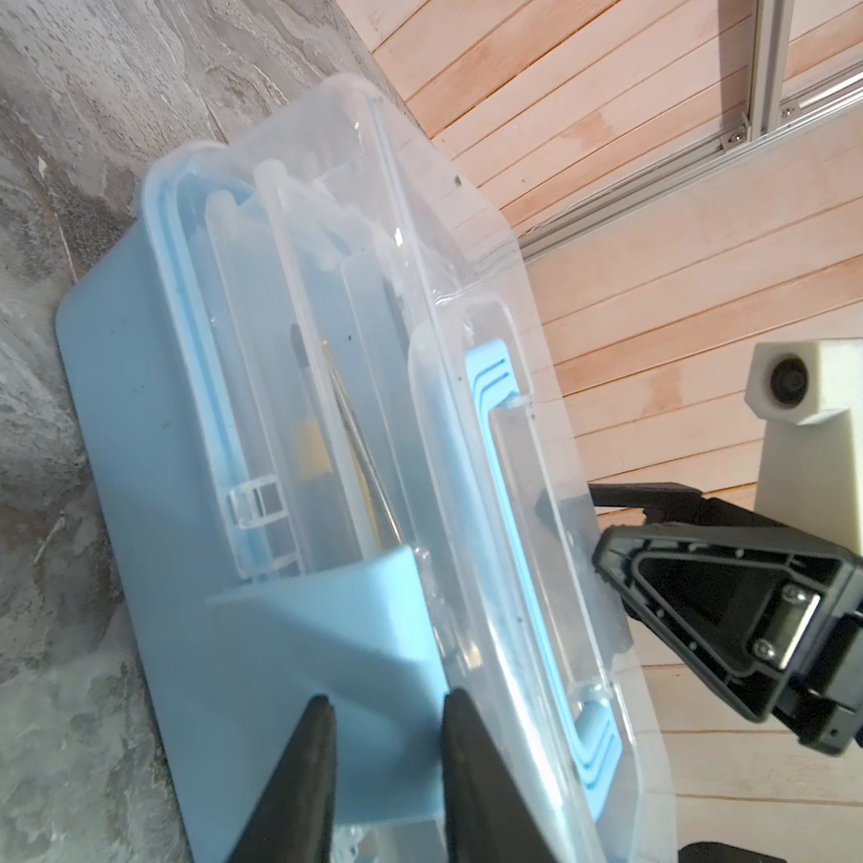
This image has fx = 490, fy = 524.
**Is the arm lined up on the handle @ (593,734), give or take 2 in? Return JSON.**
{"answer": false}

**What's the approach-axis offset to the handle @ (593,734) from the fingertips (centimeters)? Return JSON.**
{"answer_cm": 3.2}

